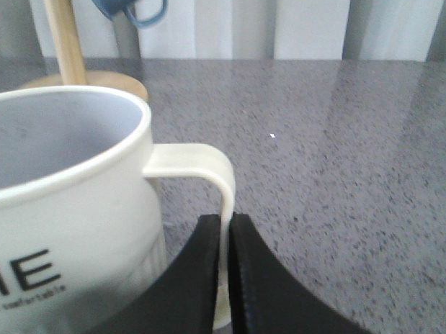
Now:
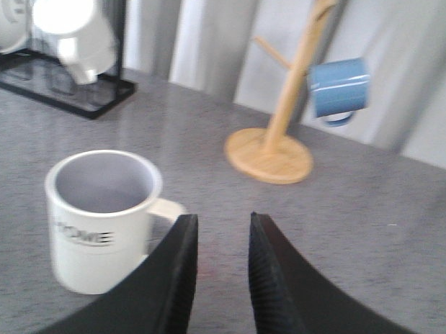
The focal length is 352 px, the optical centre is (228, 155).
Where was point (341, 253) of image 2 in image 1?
[187, 198]
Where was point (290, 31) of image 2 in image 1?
out of view
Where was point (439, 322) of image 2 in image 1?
[354, 249]
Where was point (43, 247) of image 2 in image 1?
out of view
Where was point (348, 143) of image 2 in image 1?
[205, 64]
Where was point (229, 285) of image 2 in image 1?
out of view
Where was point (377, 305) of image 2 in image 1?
hidden
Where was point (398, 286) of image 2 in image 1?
[281, 215]
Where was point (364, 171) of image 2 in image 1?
[227, 87]
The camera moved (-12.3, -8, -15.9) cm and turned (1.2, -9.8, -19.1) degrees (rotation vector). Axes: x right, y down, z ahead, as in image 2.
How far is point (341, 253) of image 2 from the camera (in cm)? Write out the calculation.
Match in image 1: (187, 198)
Lens distortion: small
Without the rotation = (187, 198) rotated by (-1.2, 9.8, 19.1) degrees = (233, 199)
Parallax in x = 233 - 341 = -108 px
Pixels from centre = 233 - 228 = 5 px
Depth = (focal length × move right - pixels from centre × move ahead) / parallax = (352 × (-12.3) - 5 × (-15.9)) / (-108) = (-4329.6 - (-79.5)) / (-108) = -4250.1 / (-108) = 39.4 cm
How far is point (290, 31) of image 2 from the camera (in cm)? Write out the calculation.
Match in image 1: out of view, so can't triangulate
Estimated depth ≈ 60.7 cm
